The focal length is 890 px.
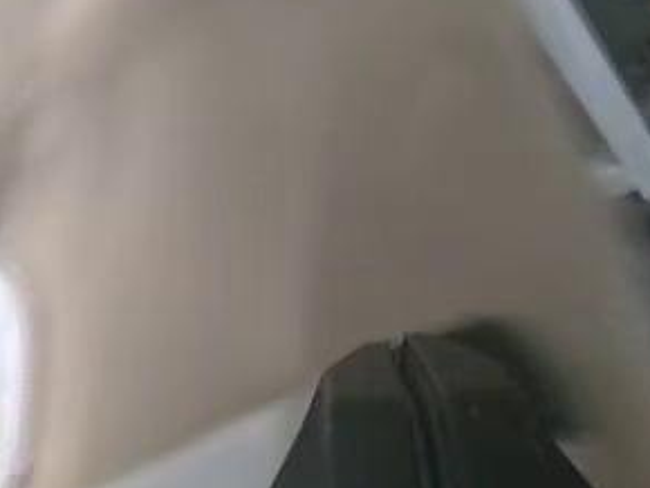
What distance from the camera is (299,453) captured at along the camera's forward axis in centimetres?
7.1

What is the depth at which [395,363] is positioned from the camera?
84mm

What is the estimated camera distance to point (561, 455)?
7.0 centimetres

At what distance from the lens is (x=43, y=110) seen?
0.226m

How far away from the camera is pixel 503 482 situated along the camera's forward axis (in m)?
0.066

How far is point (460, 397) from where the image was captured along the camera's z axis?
0.244 feet

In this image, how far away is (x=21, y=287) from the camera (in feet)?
0.626
